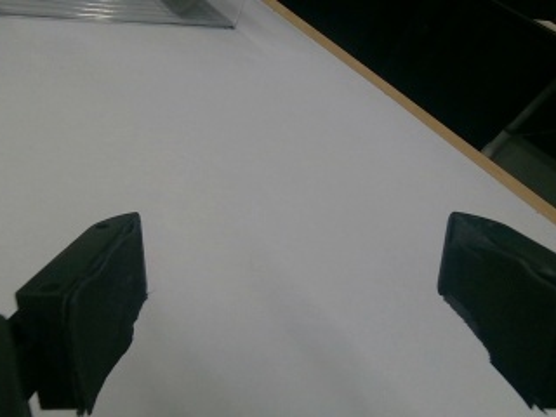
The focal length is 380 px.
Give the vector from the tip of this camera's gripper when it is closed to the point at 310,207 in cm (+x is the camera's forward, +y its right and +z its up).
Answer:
(13.7, 1.8, 0.9)

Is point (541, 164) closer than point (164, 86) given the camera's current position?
No

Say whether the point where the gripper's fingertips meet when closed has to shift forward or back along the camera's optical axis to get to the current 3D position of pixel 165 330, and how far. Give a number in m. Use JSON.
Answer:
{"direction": "forward", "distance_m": 0.043}

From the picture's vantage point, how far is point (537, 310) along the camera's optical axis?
70mm

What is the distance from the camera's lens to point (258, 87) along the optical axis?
341 mm

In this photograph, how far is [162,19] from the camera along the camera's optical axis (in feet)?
1.165

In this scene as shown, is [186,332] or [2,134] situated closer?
[186,332]

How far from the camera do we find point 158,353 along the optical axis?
0.149 metres

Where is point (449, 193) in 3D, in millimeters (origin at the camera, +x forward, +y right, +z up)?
(338, 150, 13)

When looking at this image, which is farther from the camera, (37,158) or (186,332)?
(37,158)

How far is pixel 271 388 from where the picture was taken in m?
0.157

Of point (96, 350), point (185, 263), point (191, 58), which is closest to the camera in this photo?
point (96, 350)

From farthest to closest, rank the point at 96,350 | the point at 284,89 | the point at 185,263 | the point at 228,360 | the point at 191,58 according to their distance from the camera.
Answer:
the point at 284,89 → the point at 191,58 → the point at 185,263 → the point at 228,360 → the point at 96,350

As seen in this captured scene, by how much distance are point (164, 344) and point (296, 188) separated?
0.140 m

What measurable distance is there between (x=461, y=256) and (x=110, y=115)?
222 mm

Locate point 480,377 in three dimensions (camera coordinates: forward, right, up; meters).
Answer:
(0.207, 0.108, -0.091)

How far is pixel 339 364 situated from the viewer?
0.586 feet

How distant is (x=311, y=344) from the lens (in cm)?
17.9

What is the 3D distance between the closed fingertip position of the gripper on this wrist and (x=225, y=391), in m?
0.078

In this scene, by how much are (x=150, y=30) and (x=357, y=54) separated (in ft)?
4.419

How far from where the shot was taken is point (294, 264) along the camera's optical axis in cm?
21.0

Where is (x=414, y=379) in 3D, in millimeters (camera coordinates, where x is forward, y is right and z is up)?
(189, 67, -85)

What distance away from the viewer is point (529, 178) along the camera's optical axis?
1553mm

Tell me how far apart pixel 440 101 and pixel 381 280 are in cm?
161.7

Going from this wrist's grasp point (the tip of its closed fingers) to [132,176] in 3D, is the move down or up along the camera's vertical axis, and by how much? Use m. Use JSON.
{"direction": "up", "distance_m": 0.027}

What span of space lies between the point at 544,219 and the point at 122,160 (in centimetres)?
38.2

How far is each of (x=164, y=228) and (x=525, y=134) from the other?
1.702 metres
